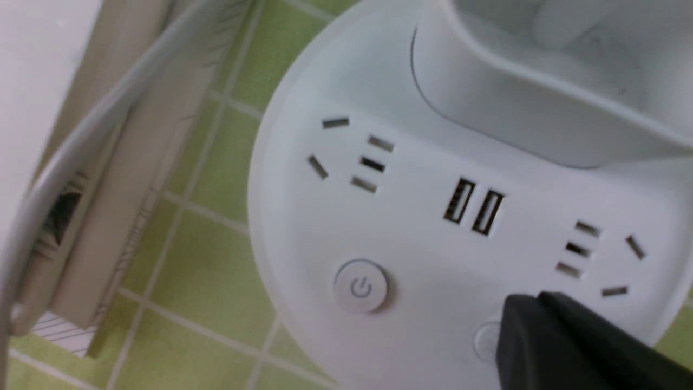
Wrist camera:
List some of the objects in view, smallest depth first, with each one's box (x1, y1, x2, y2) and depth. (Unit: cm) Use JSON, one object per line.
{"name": "white round power strip", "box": [249, 0, 693, 390], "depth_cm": 14.2}
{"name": "white cable", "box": [0, 0, 225, 390], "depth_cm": 14.3}

